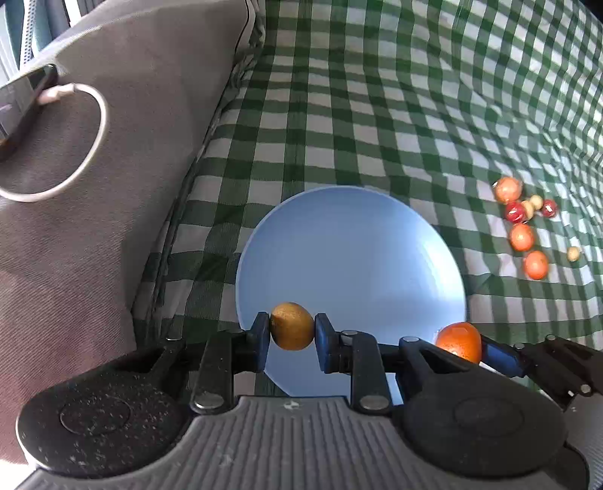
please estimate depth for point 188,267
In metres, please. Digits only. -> 0.221
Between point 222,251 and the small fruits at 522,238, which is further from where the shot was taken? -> small fruits at 522,238
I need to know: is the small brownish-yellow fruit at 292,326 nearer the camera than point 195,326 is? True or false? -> true
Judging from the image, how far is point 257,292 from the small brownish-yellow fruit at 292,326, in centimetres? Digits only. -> 8.3
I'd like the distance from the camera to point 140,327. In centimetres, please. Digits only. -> 18.7
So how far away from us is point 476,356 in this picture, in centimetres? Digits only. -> 13.9
